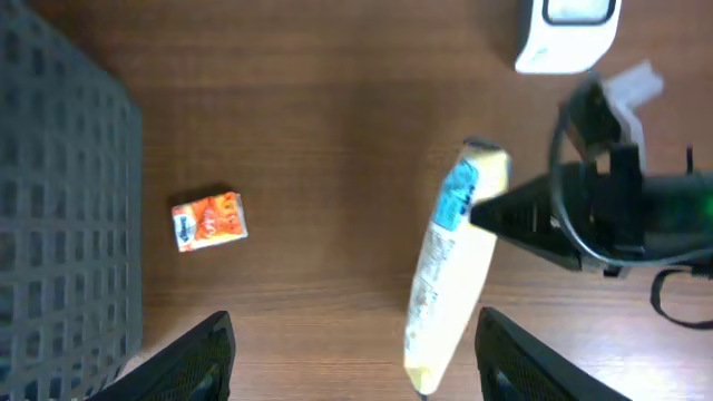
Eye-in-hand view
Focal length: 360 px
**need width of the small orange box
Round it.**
Approximately 0.05 meters.

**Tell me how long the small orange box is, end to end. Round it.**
Approximately 0.08 meters.

